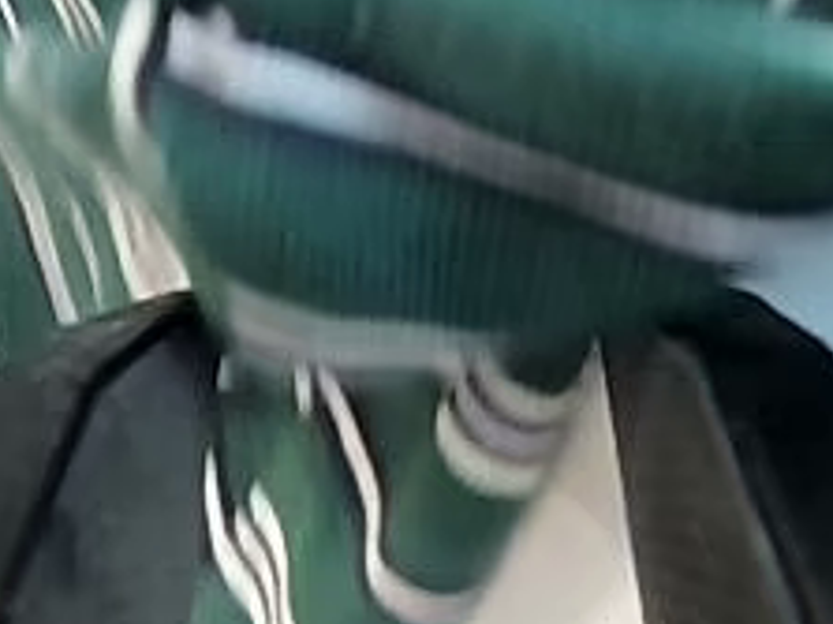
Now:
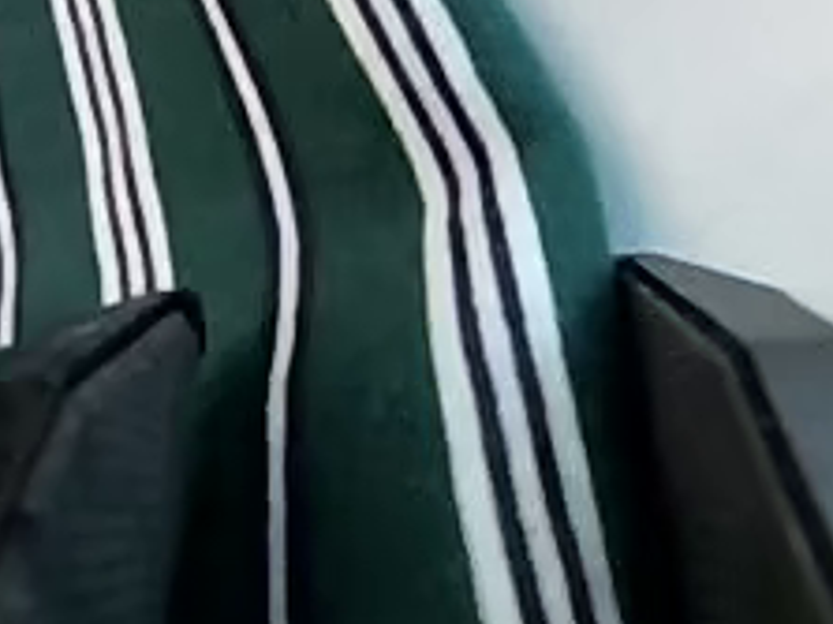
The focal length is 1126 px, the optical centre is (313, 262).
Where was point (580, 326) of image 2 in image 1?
moved
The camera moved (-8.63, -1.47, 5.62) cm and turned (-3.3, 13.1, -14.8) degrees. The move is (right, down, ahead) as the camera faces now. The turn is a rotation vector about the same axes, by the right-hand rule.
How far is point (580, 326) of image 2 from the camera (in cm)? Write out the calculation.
Same point in image 1: it moved, so can't triangulate
Estimated depth ≈ 8.9 cm
